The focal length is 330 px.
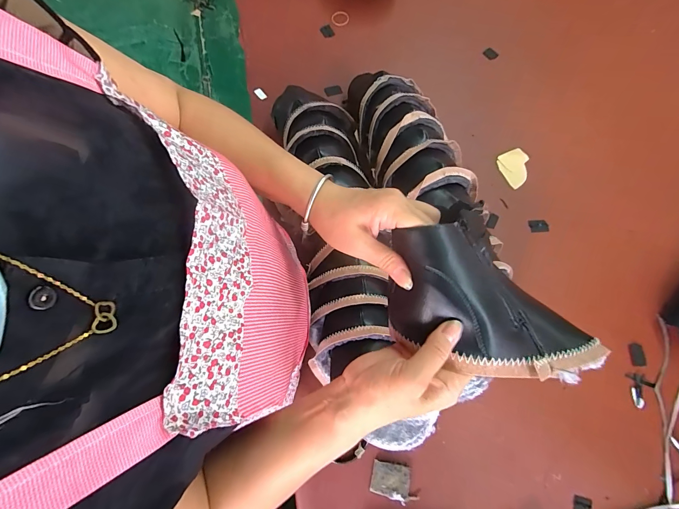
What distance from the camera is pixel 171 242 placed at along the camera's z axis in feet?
0.70

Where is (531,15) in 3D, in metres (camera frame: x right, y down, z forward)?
(0.510, -0.635, 0.876)

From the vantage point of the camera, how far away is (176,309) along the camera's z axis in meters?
0.20

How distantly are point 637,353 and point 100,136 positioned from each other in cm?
93.0

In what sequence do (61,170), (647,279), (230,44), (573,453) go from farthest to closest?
(230,44), (647,279), (573,453), (61,170)

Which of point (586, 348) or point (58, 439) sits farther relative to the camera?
point (586, 348)

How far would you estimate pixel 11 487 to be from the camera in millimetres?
142

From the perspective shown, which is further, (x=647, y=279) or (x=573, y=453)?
(x=647, y=279)

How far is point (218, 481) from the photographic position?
31.9 centimetres

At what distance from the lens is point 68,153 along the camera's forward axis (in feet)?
0.61

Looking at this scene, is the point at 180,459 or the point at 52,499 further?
the point at 180,459

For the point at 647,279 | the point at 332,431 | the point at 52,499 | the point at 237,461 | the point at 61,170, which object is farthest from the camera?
the point at 647,279

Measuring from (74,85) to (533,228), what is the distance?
81.0cm

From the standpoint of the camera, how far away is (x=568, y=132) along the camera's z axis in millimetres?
805

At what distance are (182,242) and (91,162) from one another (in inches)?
2.63

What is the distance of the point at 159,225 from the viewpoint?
214 mm

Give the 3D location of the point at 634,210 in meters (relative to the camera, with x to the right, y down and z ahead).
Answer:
(0.652, -0.097, 0.730)

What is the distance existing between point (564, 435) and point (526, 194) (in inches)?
20.07

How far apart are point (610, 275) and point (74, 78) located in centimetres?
90.4

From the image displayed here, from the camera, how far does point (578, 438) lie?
642 mm

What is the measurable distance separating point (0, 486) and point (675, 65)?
4.303 feet

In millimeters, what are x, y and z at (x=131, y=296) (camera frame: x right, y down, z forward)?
(-118, 24, 187)

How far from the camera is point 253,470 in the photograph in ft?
1.03
